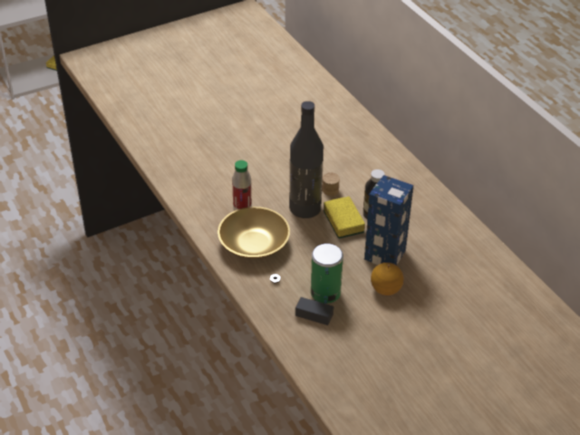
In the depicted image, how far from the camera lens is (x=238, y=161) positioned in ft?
7.757

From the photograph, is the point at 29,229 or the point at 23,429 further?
the point at 29,229

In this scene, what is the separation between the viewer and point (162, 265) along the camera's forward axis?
3.298m

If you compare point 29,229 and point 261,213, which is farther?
point 29,229

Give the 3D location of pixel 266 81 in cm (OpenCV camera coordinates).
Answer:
(-6.3, -37.0, 282.3)

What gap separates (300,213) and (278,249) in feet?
0.495

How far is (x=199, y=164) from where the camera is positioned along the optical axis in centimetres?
256.5

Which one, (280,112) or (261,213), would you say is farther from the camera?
(280,112)

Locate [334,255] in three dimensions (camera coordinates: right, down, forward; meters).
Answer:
(0.094, 0.078, 2.168)

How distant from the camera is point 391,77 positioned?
110.60 inches

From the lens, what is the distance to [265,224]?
7.853ft

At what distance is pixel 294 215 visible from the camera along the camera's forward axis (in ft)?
7.987

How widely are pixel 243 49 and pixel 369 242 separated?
88.9 cm

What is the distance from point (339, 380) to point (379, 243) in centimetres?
34.3

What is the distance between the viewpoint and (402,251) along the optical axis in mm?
2327

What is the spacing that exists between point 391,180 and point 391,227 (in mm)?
101

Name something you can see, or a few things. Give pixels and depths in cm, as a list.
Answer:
- bowl [254, 232]: 238.5 cm

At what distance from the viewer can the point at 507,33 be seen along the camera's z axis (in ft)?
14.056
